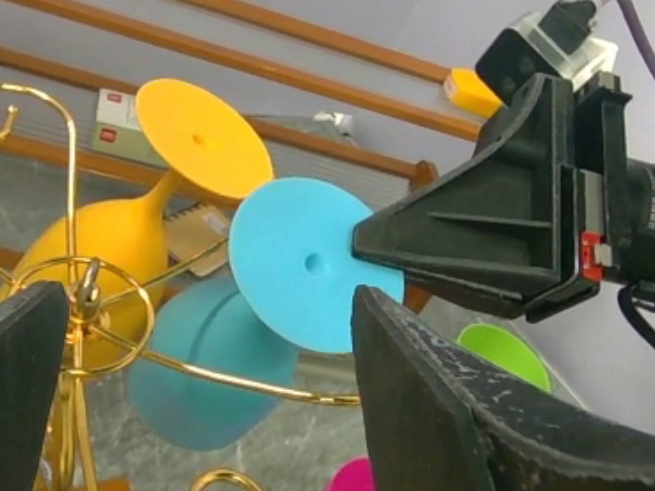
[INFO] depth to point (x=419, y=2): 102 centimetres.
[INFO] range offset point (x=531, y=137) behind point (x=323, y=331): 5 centimetres.
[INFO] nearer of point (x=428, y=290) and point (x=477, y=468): Point (x=477, y=468).
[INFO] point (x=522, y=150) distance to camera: 31 centimetres.
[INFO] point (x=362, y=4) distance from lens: 97 centimetres.
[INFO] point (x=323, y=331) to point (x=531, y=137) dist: 13 centimetres.
